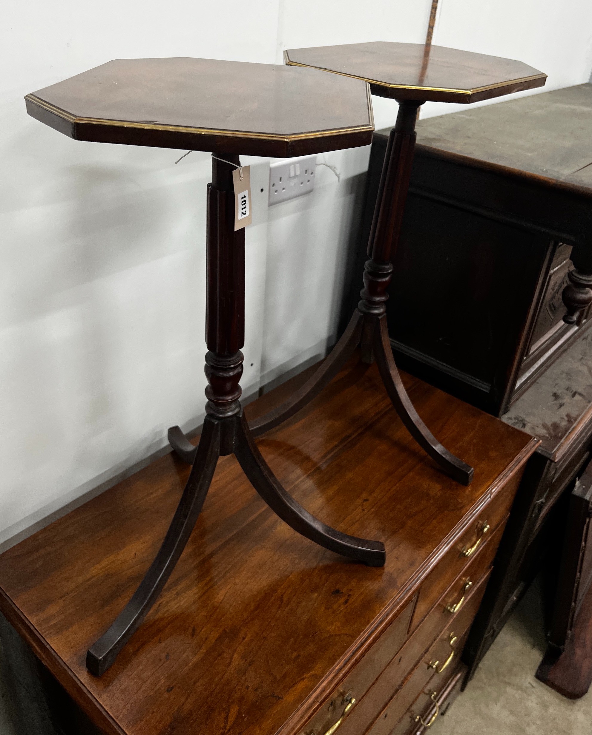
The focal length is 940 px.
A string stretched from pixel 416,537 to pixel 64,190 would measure 2.8 ft.
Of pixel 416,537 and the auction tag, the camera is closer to the auction tag.
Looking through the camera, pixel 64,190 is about 4.7 ft away.
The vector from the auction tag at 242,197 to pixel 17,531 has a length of 2.5 ft.
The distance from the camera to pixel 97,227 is 4.9 ft.
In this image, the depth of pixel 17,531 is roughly 5.4 ft.
